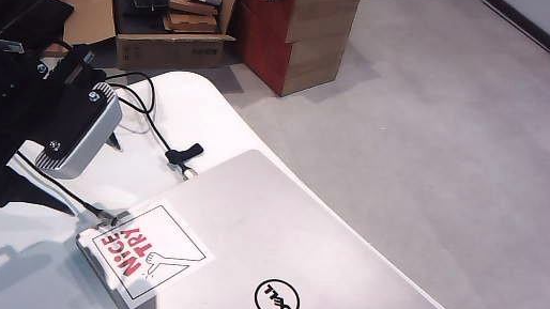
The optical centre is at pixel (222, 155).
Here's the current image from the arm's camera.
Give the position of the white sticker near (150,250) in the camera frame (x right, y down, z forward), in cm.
(-6.7, 8.9, 45.5)

